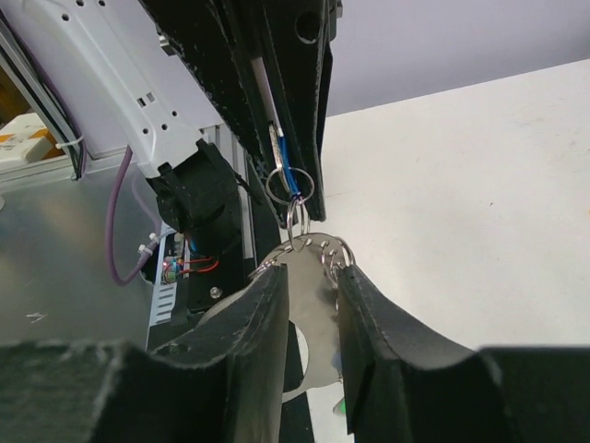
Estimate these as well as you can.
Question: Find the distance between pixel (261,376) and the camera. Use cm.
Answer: Roughly 8.3 cm.

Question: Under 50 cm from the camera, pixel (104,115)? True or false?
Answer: false

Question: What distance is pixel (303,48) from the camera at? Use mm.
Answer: 121 mm from the camera.

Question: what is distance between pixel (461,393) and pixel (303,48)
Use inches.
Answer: About 4.3 in, straight-line.

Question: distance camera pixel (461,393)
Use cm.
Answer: I'd say 3.6 cm.

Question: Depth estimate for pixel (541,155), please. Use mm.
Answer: It's 538 mm away.

